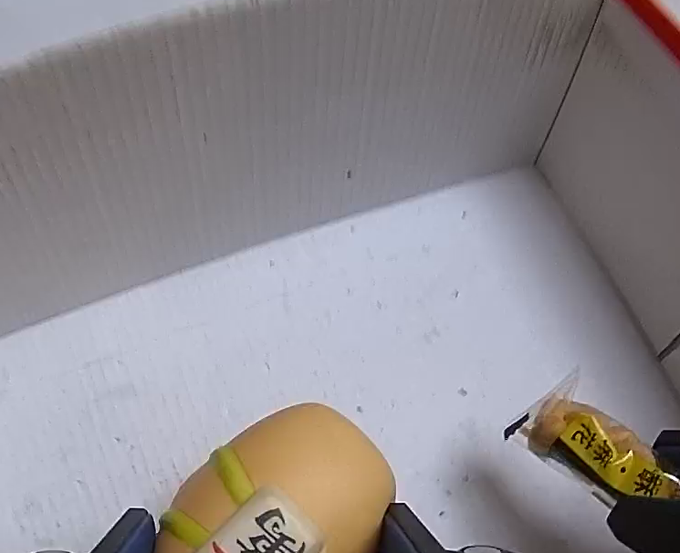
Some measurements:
The range from the camera to the tan toy at (274,535) is thirteen centimetres.
Measured from the camera, the farther of the packet at (592,443) and the spot at (360,154) is the spot at (360,154).
The distance from the camera to the white cardboard box at (182,189) is twenty-one centimetres.
A string stretched from the spot at (560,254) to the tan toy at (274,535) would measure eighteen centimetres.
Of the spot at (429,50) and the spot at (383,501), the one in front from the camera's view is the spot at (383,501).
